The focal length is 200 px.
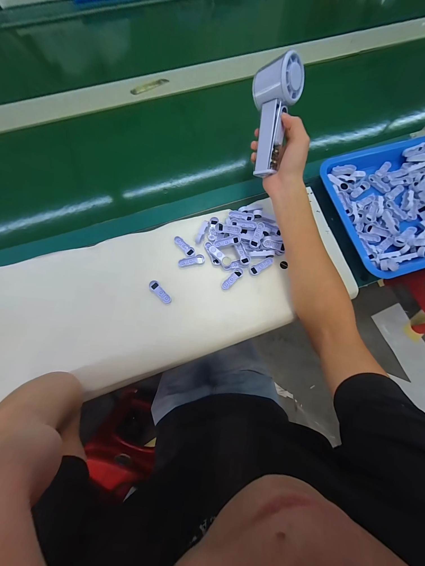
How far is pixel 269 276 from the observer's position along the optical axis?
370 mm

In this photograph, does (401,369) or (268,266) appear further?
(401,369)

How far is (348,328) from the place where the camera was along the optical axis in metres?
0.291

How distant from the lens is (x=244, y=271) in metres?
0.371

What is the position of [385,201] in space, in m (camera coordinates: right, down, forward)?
(0.350, -0.166, 0.400)

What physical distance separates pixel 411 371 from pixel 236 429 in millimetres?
1188

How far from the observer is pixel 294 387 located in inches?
38.39

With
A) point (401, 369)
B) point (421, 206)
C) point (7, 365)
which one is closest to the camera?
point (7, 365)

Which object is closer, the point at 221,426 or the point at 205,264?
the point at 205,264

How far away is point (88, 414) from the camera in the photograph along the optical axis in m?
0.796

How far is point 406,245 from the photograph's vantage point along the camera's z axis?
0.375 metres

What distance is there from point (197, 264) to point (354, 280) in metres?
0.300

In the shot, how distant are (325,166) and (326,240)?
0.148m

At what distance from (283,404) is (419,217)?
958 mm

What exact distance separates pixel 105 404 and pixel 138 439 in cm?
22.0

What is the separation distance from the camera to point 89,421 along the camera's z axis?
0.798 m

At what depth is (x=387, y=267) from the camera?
341 mm

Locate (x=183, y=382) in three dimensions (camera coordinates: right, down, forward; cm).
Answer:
(-8.2, 27.8, 54.9)

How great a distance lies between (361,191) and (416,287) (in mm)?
1035

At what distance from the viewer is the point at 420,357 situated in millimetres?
1037

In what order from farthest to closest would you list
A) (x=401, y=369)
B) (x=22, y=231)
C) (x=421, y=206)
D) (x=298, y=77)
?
1. (x=401, y=369)
2. (x=22, y=231)
3. (x=421, y=206)
4. (x=298, y=77)

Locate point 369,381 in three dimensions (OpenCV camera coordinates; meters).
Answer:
(0.177, 0.111, 0.222)

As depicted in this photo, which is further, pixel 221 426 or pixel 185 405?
pixel 185 405
